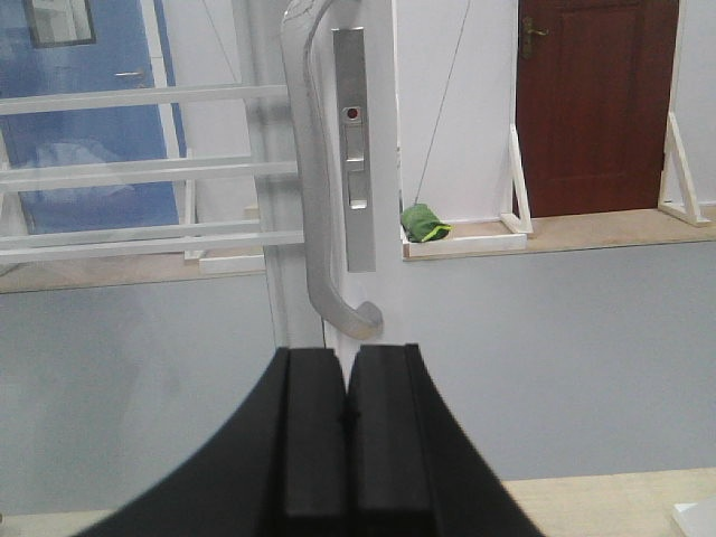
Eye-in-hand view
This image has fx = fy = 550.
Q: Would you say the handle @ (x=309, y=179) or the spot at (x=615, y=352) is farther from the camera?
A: The spot at (x=615, y=352)
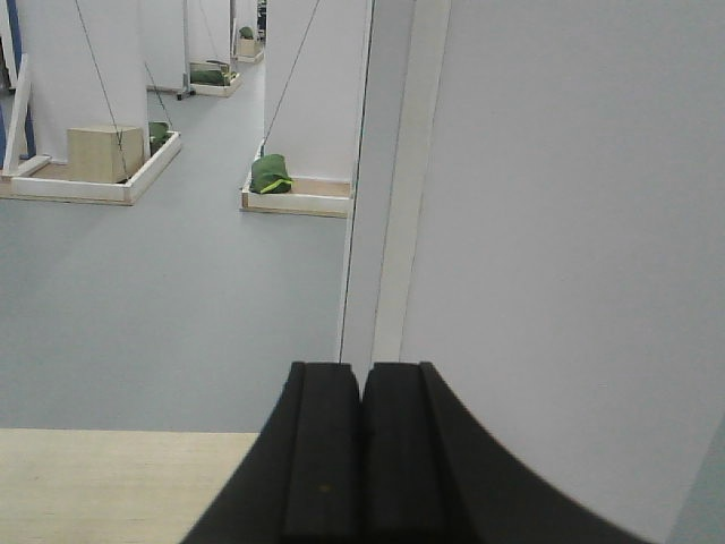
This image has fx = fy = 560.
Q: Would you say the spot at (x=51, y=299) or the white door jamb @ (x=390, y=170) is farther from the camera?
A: The spot at (x=51, y=299)
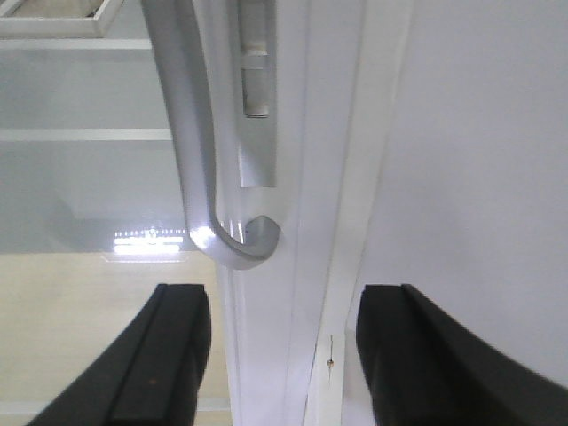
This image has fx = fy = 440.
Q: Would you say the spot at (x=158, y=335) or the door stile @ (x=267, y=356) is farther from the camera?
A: The door stile @ (x=267, y=356)
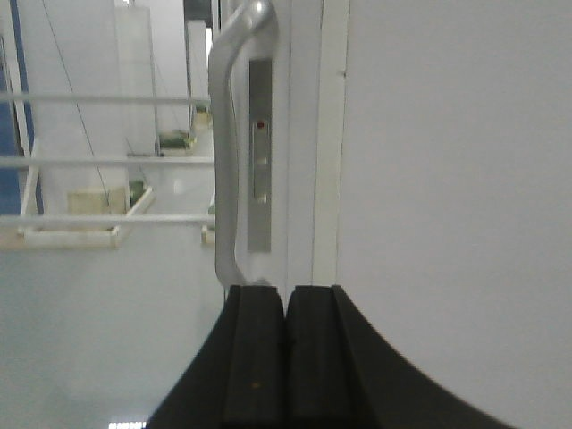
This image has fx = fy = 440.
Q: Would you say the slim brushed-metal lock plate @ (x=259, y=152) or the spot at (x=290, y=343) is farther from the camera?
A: The slim brushed-metal lock plate @ (x=259, y=152)
